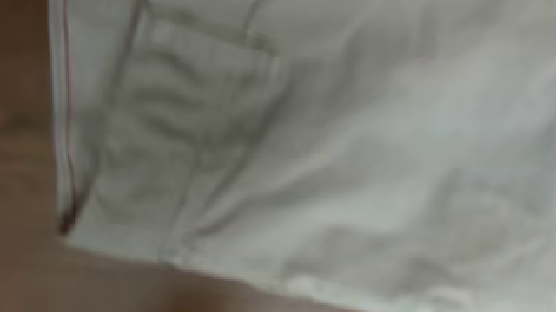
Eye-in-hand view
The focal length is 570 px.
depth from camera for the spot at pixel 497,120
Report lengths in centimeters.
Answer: about 25.3 centimeters
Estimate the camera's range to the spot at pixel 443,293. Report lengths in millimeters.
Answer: about 260 millimeters
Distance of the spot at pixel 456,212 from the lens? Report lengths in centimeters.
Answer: about 25.3 centimeters
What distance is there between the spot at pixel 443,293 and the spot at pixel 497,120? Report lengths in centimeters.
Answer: about 8.5 centimeters
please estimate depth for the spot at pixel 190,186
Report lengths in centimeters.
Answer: about 27.1 centimeters
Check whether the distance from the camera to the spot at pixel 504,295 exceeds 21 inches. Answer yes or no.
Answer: no
